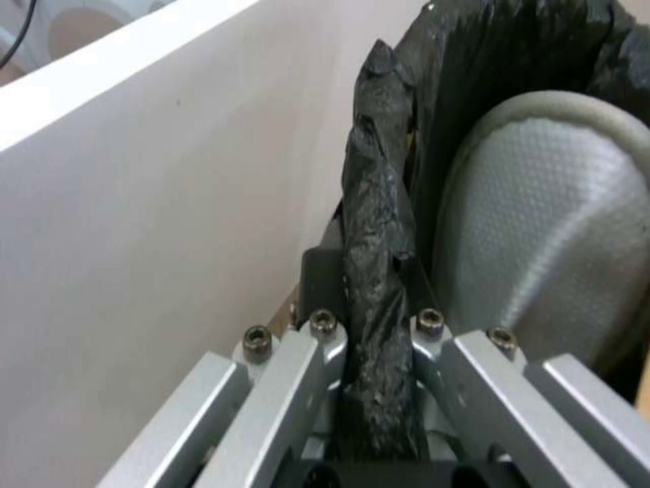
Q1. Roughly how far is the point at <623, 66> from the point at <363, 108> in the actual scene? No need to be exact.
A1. 5 inches

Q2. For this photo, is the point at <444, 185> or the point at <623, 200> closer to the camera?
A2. The point at <623, 200>

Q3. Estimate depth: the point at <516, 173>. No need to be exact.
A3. 6 inches

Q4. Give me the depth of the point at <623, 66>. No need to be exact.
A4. 6 inches

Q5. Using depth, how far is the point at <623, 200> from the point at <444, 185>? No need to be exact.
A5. 3 inches

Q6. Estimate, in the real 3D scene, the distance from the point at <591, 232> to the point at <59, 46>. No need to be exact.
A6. 30 inches

